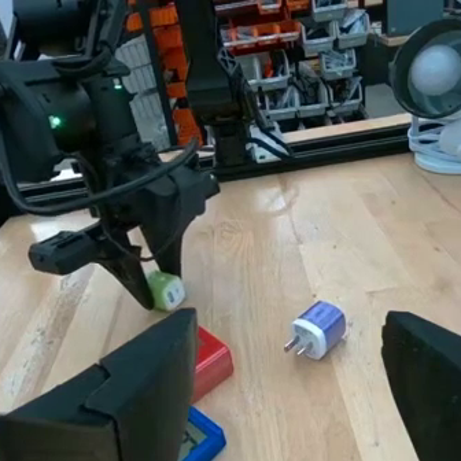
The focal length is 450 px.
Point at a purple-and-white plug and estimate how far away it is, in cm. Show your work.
Position in the image: (318, 329)
Endpoints: (309, 357), (327, 302)
Size in the image = √((327 - 309)² + (357 - 302)²) = 58 px
True size ≈ 4.5 cm
Distance = focal length × true size / size in the image = 450 × 4.5 / 58 = 34.9 cm
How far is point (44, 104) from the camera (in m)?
0.284
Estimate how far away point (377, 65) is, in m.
2.275
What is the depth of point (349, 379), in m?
0.324
